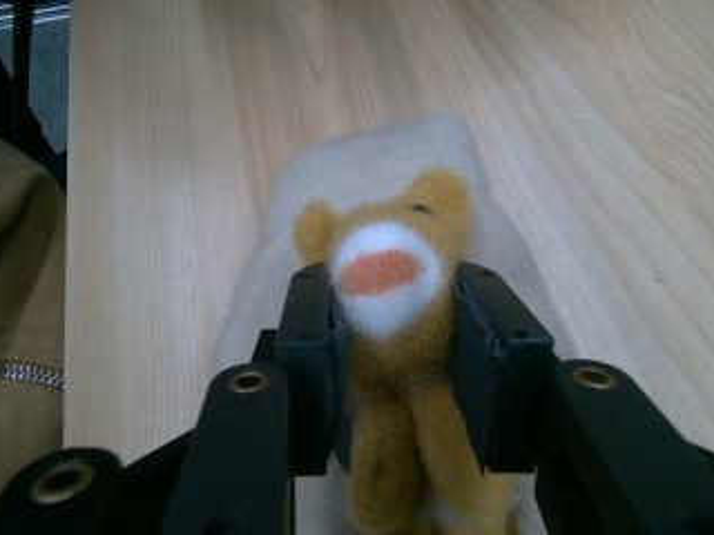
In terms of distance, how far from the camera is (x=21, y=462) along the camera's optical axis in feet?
0.655

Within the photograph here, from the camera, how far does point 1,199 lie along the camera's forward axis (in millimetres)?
247

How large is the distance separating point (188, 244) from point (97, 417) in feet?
0.249

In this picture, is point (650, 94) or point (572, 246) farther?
point (650, 94)

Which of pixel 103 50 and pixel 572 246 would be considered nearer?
pixel 572 246

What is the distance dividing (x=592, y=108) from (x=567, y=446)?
0.667 feet

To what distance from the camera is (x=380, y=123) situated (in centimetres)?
22.3

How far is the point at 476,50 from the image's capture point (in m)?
0.238

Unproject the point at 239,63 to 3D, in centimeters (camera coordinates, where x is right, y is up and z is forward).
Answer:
(-5.9, 10.2, 24.1)

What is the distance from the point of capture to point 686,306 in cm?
18.5

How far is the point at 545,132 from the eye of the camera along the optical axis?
0.217 metres

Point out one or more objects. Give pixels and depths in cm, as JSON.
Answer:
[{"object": "small yellow stuffed bear", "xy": [391, 324], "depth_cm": 7.7}]

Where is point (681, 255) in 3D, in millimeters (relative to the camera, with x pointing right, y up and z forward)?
(128, 5, 192)

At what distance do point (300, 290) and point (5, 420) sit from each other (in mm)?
200

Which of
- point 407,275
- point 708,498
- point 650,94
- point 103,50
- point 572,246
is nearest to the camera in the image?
point 708,498

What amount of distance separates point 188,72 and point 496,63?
0.152 metres

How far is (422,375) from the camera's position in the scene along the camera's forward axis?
0.083 m

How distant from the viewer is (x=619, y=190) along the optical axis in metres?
0.205
